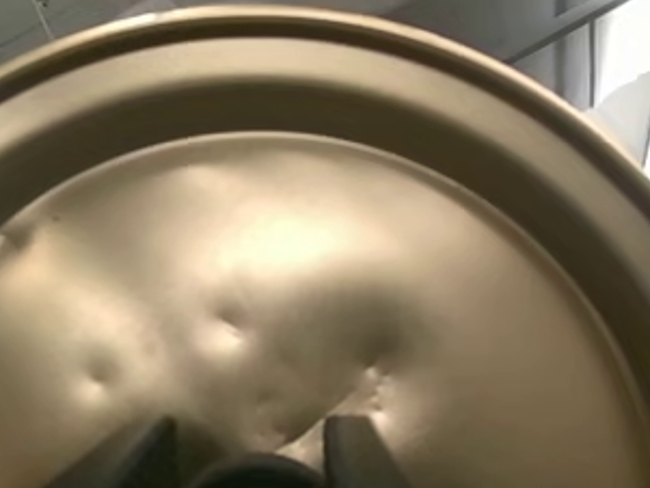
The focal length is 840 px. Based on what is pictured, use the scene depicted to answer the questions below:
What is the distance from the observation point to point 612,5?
75.85 inches

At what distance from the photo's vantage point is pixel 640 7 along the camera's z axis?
77.81 inches

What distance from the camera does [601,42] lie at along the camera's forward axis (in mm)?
2027

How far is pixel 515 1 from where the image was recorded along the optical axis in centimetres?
184.7

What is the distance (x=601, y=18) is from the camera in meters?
1.962

